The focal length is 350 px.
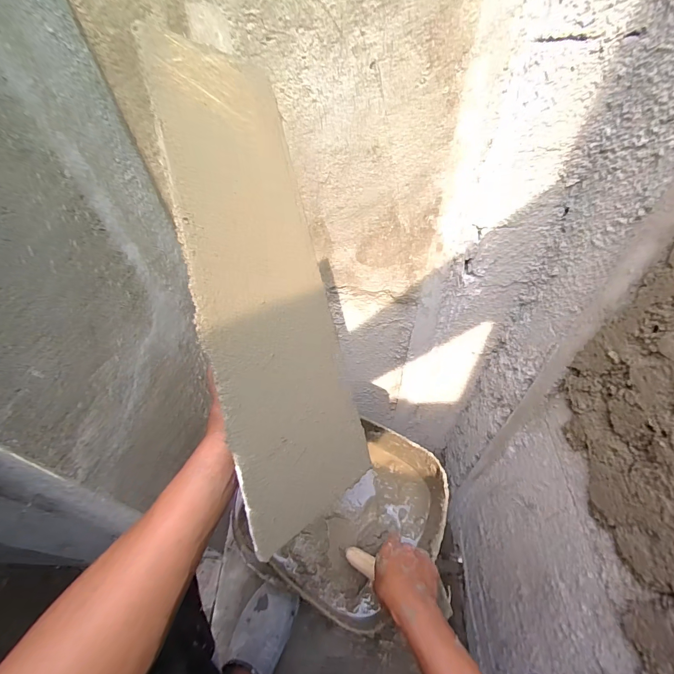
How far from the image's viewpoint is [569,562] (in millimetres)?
903

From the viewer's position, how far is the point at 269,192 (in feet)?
1.142

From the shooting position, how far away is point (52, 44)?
0.592m

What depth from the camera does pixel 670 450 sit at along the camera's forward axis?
1.962 ft

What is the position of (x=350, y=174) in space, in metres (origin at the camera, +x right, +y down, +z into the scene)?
(0.032, -0.397, 0.853)

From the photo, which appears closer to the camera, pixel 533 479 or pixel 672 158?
pixel 672 158

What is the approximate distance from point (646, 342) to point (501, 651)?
4.338 feet

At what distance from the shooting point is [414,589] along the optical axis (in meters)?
0.420

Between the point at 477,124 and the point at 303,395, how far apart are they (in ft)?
2.470

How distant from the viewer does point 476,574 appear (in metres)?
1.556

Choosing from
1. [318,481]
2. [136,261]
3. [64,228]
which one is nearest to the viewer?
[318,481]

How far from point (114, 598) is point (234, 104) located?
0.417 m

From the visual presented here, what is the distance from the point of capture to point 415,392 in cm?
167.8

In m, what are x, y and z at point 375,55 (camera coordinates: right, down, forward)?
(0.072, -0.541, 0.676)

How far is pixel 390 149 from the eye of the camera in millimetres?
809

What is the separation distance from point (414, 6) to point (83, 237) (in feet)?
2.402

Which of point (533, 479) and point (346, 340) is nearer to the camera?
point (533, 479)

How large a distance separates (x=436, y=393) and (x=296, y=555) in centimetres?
119.7

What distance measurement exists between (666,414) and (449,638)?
535 millimetres

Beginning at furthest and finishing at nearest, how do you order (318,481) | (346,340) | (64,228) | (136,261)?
(346,340)
(136,261)
(64,228)
(318,481)

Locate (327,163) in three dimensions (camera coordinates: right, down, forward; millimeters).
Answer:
(-23, -415, 832)

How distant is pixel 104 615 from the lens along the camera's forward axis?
0.784 feet
